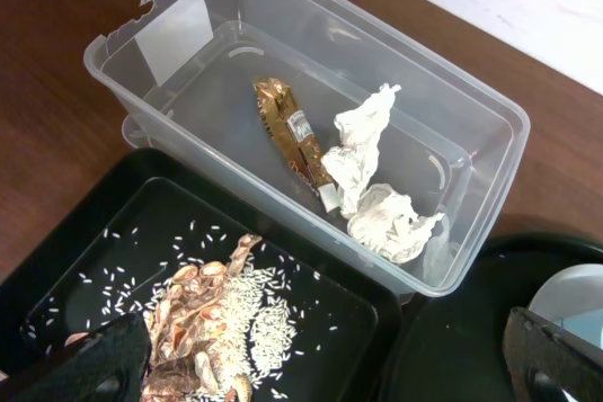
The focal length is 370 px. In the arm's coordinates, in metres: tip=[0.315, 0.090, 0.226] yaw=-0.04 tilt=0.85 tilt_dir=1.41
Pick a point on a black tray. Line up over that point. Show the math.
Black tray: pixel (152, 195)
Spot straight below the gripper: (288, 343)
Offset right in the picture: about -0.131 m
Offset up in the picture: about 0.125 m
Picture right, in the arm's axes = (cos(yaw), sin(yaw)) = (cos(-0.04), sin(-0.04)) = (0.999, -0.040)
Picture up, in the arm's axes = (-sin(yaw), cos(yaw)) = (0.040, 0.999)
Move = offset right * picture right + offset up * picture up = -0.131 * (0.999, -0.040) + 0.125 * (0.040, 0.999) = (-0.126, 0.130) m
Goal = tip + move = (0.315, 0.090) + (-0.126, 0.130) = (0.189, 0.220) m
Length of the move = sqrt((-0.126)^2 + 0.130^2) = 0.181 m
Lined up before moving (within 0.02 m)? 0.181 >= 0.02, so no
